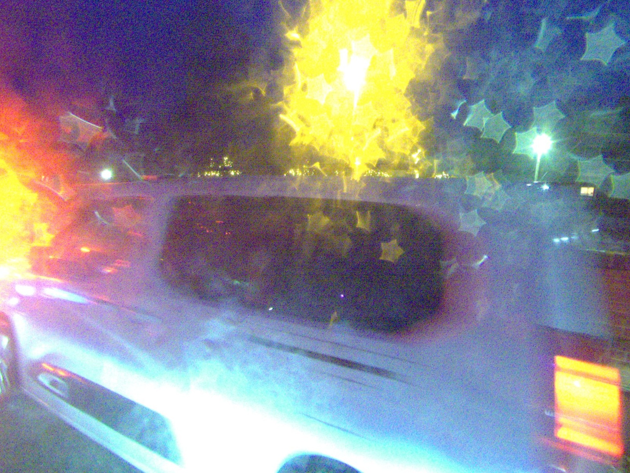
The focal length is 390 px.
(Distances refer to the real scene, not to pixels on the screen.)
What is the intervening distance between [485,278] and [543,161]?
0.42m

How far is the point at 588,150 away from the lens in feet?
3.80

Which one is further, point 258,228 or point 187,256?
point 187,256

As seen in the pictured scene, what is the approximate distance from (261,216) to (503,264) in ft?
3.60

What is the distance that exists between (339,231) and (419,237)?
327 millimetres

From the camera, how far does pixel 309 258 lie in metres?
1.61

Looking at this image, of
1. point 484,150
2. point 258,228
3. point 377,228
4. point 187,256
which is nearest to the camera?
point 484,150

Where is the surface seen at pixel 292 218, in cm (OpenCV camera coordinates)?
(-10, -8, 173)

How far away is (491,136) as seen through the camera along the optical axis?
1269 mm

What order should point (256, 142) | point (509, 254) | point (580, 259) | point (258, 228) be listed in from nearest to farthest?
point (580, 259), point (509, 254), point (258, 228), point (256, 142)

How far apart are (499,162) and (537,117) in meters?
0.19

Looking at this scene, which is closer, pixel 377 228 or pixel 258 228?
pixel 377 228

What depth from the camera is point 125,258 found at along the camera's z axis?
2.42 metres

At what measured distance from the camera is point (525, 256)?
109 cm

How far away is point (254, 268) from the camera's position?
2.45 meters

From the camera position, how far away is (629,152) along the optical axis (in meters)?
1.03

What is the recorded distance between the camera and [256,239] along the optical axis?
1.73 metres

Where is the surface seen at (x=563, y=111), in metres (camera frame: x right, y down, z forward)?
(0.79, -0.38, 1.21)

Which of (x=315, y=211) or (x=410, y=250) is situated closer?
(x=410, y=250)

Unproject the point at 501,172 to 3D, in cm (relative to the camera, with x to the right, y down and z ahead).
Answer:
(66, -22, 135)

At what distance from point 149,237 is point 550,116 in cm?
197

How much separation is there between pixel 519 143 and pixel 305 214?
0.85m

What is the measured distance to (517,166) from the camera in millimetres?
1285
